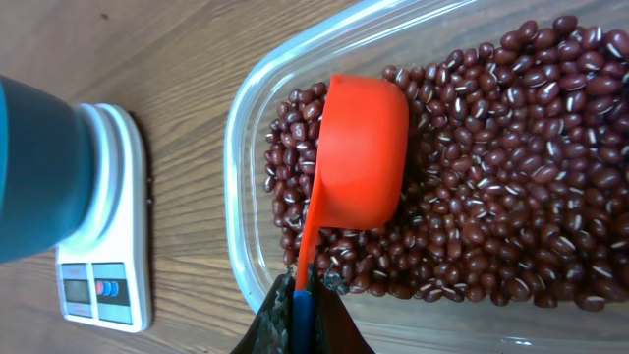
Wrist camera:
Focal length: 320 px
larger camera distance the spot at pixel (x=561, y=177) or the spot at pixel (x=457, y=34) = spot at pixel (x=457, y=34)
distance from the spot at pixel (x=576, y=64) to the spot at pixel (x=274, y=318) (centimetres) = 12.2
nearer the camera, the spot at pixel (x=105, y=244) or the spot at pixel (x=274, y=318) = spot at pixel (x=274, y=318)
the spot at pixel (x=576, y=64) camera depth (centimetres) = 10.5
3D dist the spot at pixel (x=439, y=67) to the spot at pixel (x=561, y=177) (centimetres) = 5.8
estimated 3D distance, the spot at pixel (x=498, y=82) to the spot at pixel (x=105, y=244) (centimetres) = 33.1
camera depth of the spot at pixel (x=498, y=82) (centimetres) = 11.7
